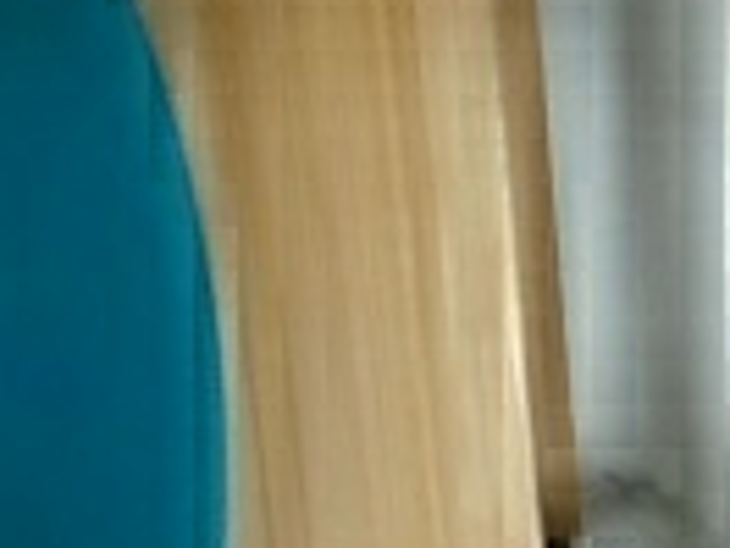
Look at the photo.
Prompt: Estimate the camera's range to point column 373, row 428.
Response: around 183 mm

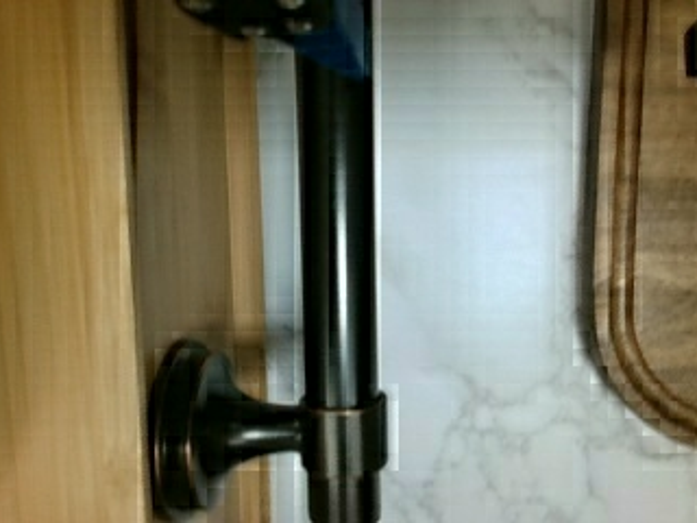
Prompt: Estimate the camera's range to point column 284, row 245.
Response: around 273 mm

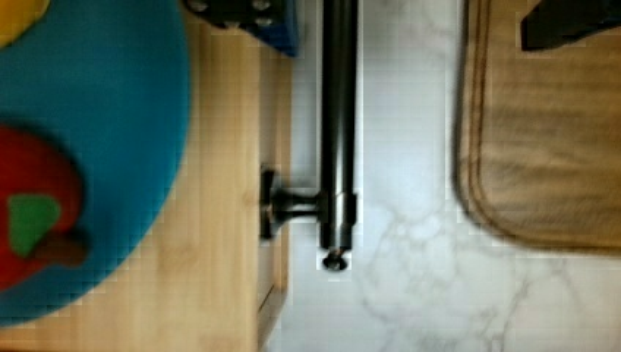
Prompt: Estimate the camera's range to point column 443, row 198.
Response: around 350 mm

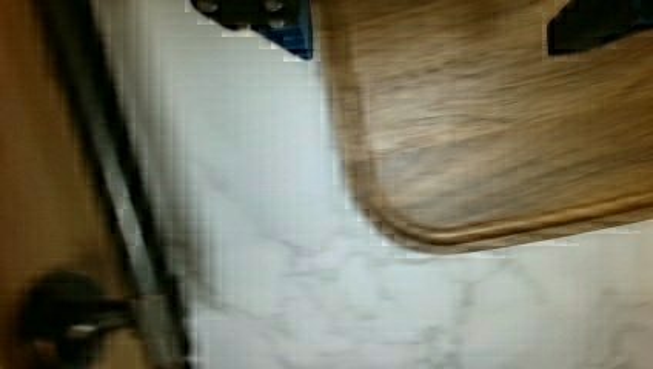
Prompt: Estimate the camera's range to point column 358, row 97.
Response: around 254 mm

